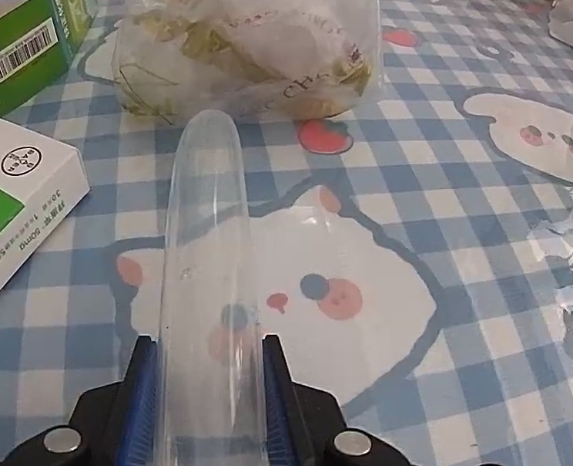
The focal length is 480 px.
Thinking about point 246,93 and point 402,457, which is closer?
point 402,457

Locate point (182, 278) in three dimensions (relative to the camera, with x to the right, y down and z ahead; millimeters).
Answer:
(-30, 13, 136)

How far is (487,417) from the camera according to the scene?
0.13m

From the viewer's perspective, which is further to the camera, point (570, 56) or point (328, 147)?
point (570, 56)

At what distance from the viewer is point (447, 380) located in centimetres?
13.7

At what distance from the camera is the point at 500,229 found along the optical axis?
17.8 centimetres

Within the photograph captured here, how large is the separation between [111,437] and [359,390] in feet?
0.26

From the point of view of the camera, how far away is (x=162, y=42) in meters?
0.16

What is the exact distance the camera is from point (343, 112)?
0.21m

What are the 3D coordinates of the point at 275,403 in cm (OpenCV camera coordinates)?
(-0.2, 3.4, 9.2)

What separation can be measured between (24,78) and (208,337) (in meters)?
0.15

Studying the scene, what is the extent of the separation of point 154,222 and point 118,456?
103 millimetres

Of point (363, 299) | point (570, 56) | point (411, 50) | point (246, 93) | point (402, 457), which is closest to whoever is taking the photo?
point (402, 457)

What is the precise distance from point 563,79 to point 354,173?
0.20 metres

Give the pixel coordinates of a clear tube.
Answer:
(206, 273)

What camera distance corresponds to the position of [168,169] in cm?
17.7

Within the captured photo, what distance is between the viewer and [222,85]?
175mm

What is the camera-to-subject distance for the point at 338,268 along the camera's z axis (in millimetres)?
158
